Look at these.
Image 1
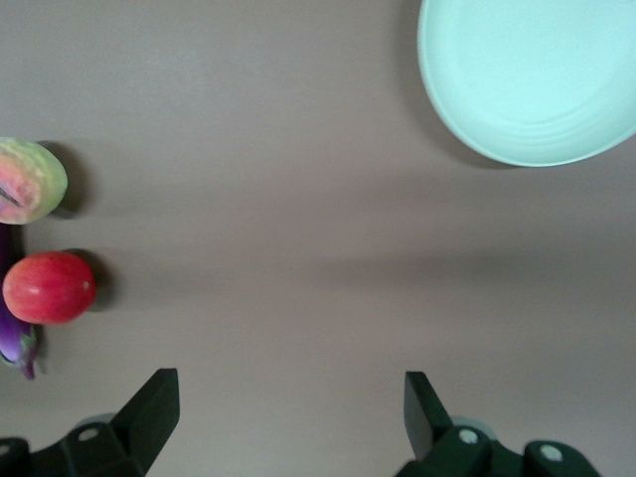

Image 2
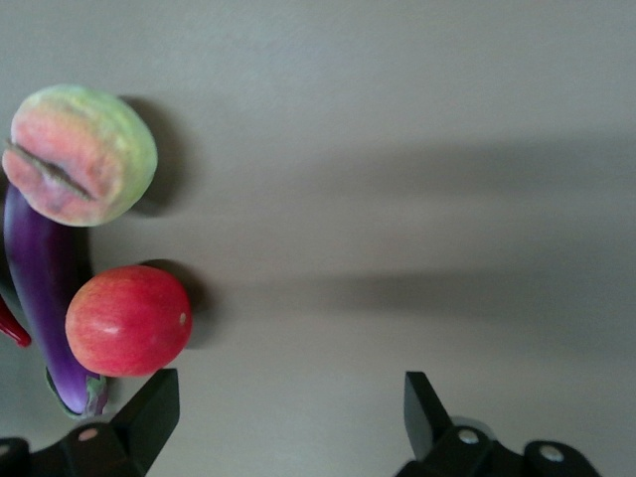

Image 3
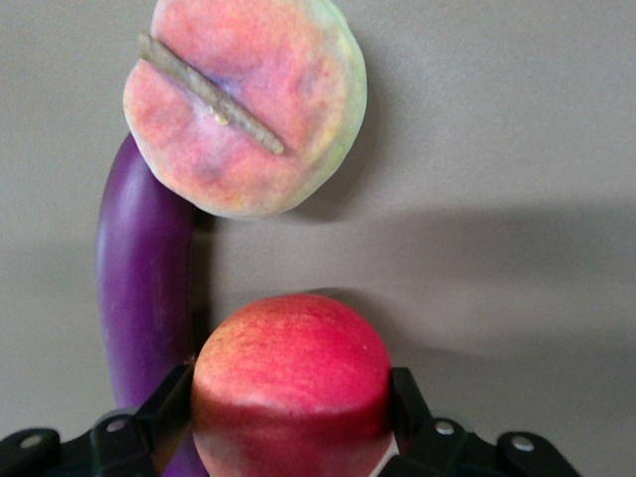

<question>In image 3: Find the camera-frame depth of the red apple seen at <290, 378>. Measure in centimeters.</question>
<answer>Depth: 12.4 cm.</answer>
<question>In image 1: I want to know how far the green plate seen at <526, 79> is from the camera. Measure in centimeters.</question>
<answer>It's about 34.4 cm away.</answer>
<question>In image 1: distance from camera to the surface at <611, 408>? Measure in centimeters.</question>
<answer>43.7 cm.</answer>
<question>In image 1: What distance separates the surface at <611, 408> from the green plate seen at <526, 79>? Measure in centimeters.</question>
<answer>roughly 38.1 cm</answer>
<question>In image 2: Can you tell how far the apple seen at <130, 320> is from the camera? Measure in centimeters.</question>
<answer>The apple seen at <130, 320> sits about 24.0 cm away.</answer>
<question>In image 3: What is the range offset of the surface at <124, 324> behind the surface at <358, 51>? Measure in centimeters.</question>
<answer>Around 4.2 cm, I think.</answer>
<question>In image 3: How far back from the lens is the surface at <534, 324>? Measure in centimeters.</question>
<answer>The depth is 15.9 cm.</answer>
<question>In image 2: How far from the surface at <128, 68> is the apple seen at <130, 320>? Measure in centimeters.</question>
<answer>Estimated: 16.3 cm.</answer>
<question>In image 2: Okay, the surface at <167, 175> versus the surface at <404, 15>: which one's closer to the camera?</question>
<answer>Should be the surface at <404, 15>.</answer>
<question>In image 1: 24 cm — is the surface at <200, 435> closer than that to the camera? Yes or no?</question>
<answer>no</answer>
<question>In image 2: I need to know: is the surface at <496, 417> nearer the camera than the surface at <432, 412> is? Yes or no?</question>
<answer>no</answer>
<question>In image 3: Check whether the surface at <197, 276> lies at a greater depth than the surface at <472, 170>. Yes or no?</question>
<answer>yes</answer>
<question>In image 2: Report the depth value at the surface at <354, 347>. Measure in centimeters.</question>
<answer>Somewhere near 29.1 cm.</answer>
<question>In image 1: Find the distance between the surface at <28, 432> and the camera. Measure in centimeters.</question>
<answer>51.9 cm.</answer>
